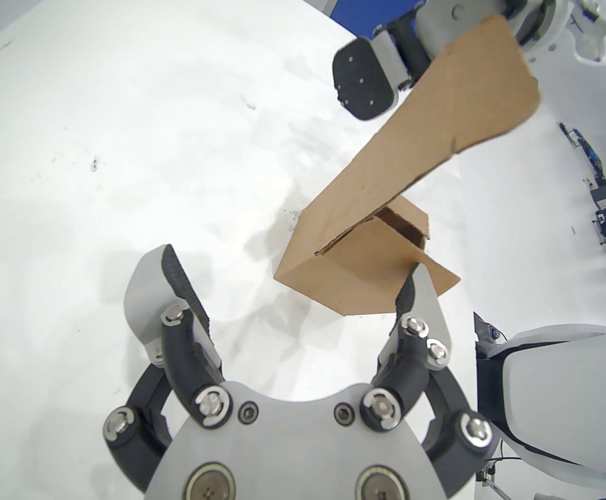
Operator: What is the distance between point (164, 156) and the carton near (360, 279), measured point to point? A rough figure will do. Tell me briefly.
Robot: 19cm or so.
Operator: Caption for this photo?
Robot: Robot grippers near a cardboard box
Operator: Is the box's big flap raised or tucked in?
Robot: The big flap is raised, sticking out from the box.
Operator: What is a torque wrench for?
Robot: It tightens bolts or nuts to a set torque.
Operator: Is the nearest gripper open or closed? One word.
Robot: Open
